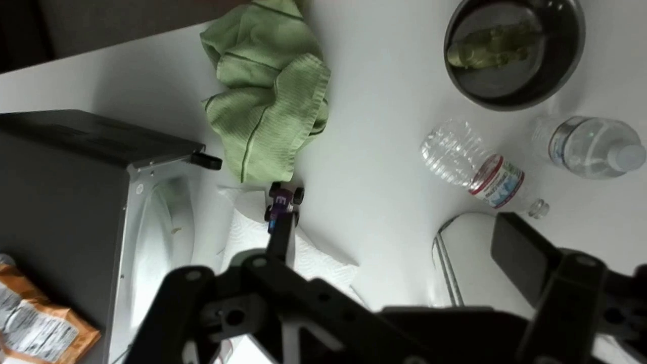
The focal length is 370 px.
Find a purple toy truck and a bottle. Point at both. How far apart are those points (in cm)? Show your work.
Purple toy truck: at (286, 198), depth: about 56.4 cm
Bottle: at (468, 165), depth: about 54.1 cm
Difference across the image: about 27.2 cm
Depth difference = 56.4 - 54.1 = 2.3 cm
Distance = sqrt(difference across the image^2 + depth difference^2) = sqrt(27.2^2 + 2.3^2) = 27.3 cm
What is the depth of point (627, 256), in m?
0.537
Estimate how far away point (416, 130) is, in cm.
54.6
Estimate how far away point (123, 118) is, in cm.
61.7
